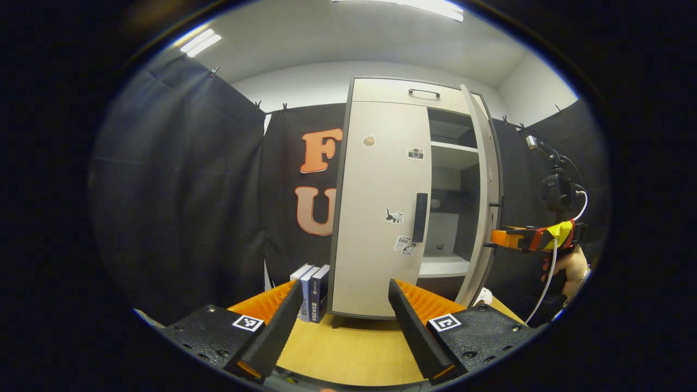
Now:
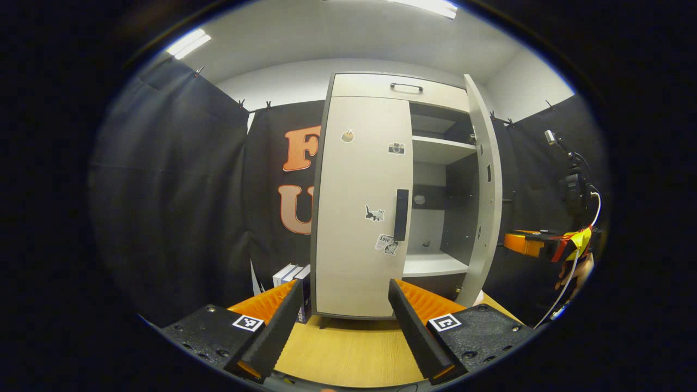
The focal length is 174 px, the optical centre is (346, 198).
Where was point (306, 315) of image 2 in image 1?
[320, 314]
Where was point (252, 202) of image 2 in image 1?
[269, 203]
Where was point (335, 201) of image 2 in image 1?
[356, 203]
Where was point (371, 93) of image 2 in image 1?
[391, 99]
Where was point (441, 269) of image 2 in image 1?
[454, 271]
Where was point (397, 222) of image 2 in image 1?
[416, 224]
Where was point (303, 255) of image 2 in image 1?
[319, 256]
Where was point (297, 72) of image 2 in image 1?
[312, 74]
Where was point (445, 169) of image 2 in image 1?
[460, 174]
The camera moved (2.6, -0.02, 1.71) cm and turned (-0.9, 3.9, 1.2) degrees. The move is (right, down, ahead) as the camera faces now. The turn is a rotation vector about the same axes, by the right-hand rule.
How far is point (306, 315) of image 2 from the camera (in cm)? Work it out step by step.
Match in image 1: (320, 314)
Lens distortion: too large to triangulate
Depth by eye ≈ 52.2 cm
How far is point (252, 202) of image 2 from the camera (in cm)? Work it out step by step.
Match in image 1: (269, 203)
Lens distortion: too large to triangulate
Depth by eye ≈ 99.4 cm
